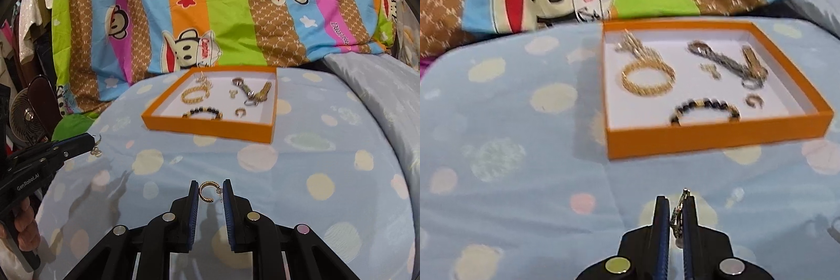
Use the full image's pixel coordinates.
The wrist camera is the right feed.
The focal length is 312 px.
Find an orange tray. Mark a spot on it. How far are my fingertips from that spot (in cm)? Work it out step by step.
Where the fingertips would meet: pixel (673, 205), depth: about 13.1 cm
Orange tray: pixel (716, 139), depth: about 25.2 cm
Ahead = object depth - fingertip depth = 25.2 - 13.1 = 12.1 cm
Right of the fingertips: about 3.4 cm
Down from the fingertips: about -2.2 cm
Straight-line distance = sqrt(ahead^2 + right^2 + down^2) = sqrt(12.1^2 + 3.4^2 + (-2.2)^2) = 12.8 cm
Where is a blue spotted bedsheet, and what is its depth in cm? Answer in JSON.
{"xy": [497, 180], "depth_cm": 21.8}
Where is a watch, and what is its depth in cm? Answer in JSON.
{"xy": [725, 58], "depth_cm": 36.8}
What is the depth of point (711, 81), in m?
0.34
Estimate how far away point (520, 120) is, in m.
0.27
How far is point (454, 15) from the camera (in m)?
0.39
